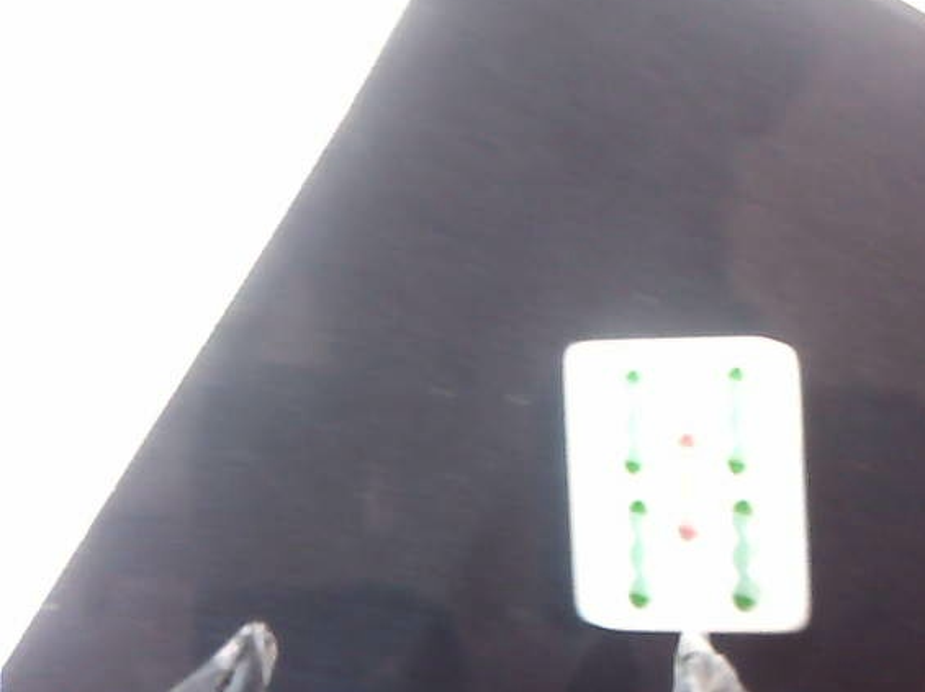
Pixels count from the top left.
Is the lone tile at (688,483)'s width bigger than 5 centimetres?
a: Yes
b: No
b
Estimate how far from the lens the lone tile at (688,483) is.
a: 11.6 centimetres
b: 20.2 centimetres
a
